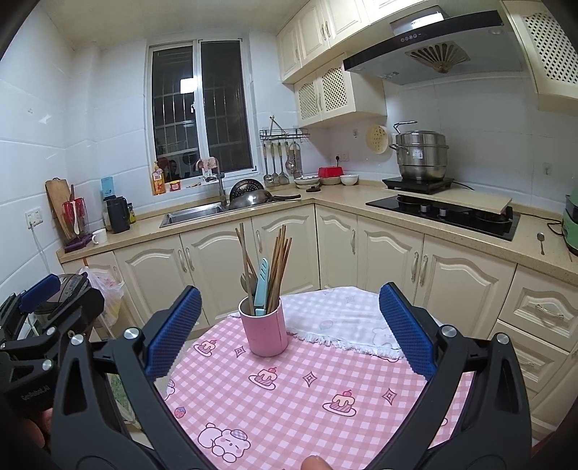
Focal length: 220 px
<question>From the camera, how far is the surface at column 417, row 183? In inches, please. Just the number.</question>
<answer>35.8</answer>
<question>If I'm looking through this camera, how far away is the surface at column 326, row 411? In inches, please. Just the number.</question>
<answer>9.9</answer>
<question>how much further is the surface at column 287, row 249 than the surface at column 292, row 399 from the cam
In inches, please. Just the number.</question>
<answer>6.1</answer>
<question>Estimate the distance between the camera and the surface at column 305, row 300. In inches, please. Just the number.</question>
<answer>21.9</answer>
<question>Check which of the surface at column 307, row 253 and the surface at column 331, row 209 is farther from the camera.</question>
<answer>surface at column 307, row 253</answer>
